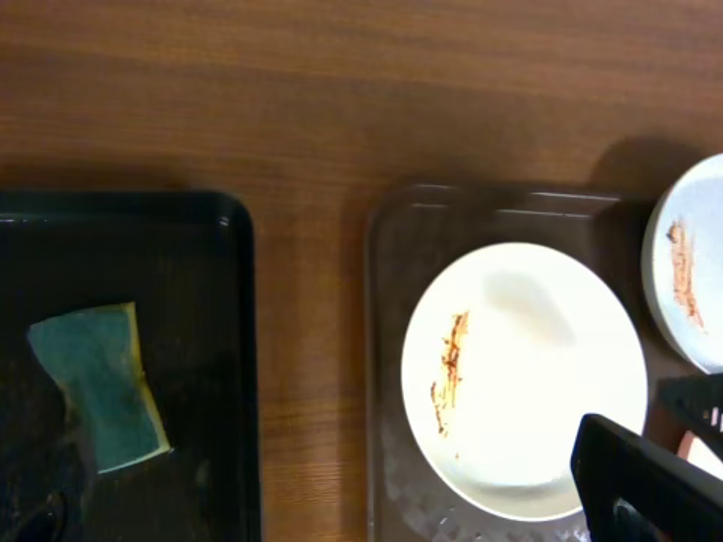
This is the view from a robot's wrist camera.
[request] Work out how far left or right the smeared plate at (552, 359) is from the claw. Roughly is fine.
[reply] The TCP must translate sideways to align with the smeared plate at (552, 359), by 16 cm right.
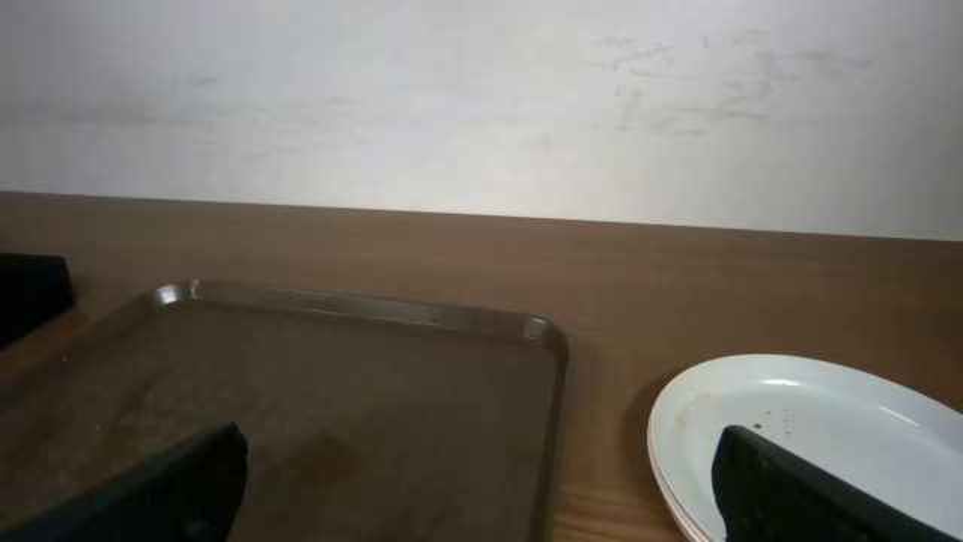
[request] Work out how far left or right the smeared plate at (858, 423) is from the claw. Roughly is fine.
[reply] The TCP must translate sideways to align with the smeared plate at (858, 423), by 24 cm right.
